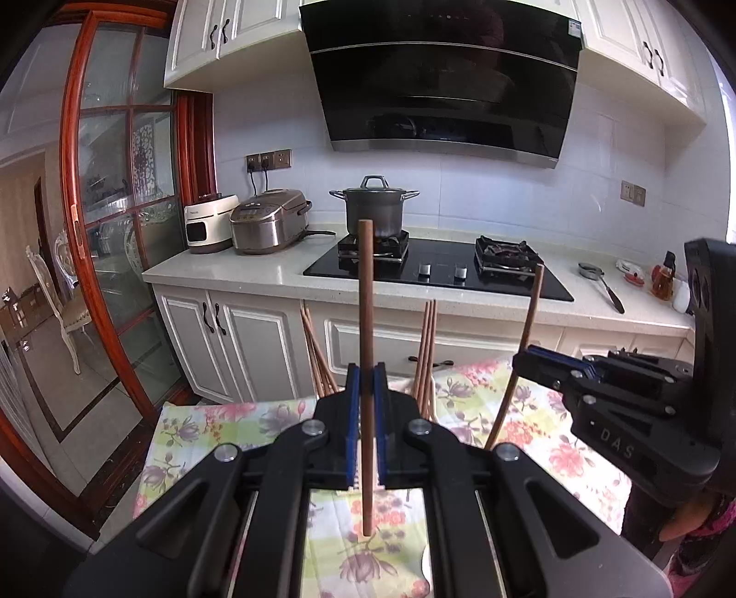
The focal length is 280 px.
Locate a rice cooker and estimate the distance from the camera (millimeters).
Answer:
[269, 221], 942 millimeters

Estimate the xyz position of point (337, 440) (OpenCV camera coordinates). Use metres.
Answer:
(-0.008, 0.039, 0.075)

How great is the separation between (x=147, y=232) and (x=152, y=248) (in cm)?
8.7

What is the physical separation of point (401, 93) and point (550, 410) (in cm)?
100.8

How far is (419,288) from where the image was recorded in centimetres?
72.2

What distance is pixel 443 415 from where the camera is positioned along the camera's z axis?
0.467 m

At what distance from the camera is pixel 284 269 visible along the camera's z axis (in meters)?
0.858

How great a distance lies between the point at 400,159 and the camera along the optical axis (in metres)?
1.064

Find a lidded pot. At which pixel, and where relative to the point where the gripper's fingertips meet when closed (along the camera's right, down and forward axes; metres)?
(375, 207), offset (0.027, -0.325, 0.701)

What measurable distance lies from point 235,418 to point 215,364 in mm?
729

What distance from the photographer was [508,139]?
812 millimetres

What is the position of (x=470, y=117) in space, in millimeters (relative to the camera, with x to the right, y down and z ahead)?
(360, -646, 785)

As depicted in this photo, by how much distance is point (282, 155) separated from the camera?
3.800ft

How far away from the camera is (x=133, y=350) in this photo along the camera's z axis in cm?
102.7

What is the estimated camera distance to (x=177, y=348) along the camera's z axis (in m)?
1.095

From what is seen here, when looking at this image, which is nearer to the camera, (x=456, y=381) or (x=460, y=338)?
(x=456, y=381)

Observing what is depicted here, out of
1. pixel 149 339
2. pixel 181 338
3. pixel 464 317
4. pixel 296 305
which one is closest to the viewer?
pixel 464 317

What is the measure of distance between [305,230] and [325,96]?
560 mm

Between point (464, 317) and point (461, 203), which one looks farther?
point (461, 203)
